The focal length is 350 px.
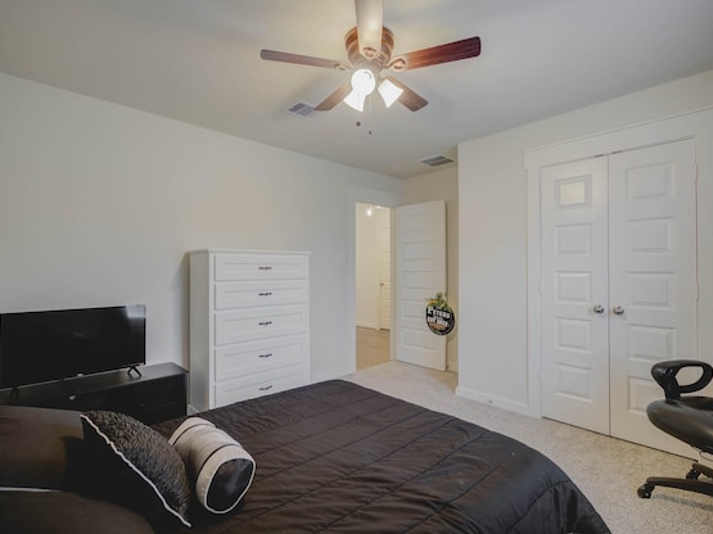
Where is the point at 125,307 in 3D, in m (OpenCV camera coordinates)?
(-1.70, 0.30, 2.59)

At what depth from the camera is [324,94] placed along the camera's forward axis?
8.41 ft

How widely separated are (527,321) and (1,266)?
397 cm

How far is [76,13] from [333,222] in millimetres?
2792

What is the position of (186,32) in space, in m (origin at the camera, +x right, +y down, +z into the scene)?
(-0.92, -1.28, 1.92)

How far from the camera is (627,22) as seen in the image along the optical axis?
5.98ft

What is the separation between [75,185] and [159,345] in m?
1.38

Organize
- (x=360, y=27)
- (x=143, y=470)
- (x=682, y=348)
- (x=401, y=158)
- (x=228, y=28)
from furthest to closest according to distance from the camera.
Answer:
(x=401, y=158) > (x=682, y=348) > (x=228, y=28) > (x=360, y=27) > (x=143, y=470)

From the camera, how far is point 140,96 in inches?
104

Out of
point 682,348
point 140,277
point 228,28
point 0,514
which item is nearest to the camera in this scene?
point 0,514

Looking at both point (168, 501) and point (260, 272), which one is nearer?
point (168, 501)

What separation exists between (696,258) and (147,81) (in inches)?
154

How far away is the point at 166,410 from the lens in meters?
2.58

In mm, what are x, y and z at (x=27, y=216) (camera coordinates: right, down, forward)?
(-2248, -347, 2417)

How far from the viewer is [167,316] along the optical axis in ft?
9.83

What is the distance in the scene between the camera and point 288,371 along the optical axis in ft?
10.6

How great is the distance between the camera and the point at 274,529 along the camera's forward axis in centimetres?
98

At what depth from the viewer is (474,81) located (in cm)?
237

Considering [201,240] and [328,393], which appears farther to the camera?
[201,240]

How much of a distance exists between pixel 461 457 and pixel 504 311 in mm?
2198

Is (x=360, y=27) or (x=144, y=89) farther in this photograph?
(x=144, y=89)

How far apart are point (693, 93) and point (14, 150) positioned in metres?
4.59

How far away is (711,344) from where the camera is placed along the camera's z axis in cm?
227
